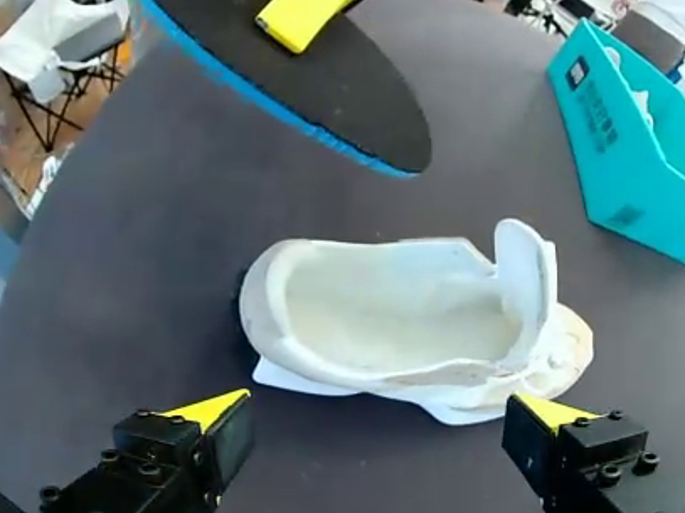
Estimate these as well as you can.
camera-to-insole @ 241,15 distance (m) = 0.096
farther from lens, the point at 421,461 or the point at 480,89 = point at 480,89
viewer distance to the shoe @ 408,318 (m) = 0.225
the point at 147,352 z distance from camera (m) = 0.248
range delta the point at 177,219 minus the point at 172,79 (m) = -0.077
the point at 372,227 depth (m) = 0.323
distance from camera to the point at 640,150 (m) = 0.289
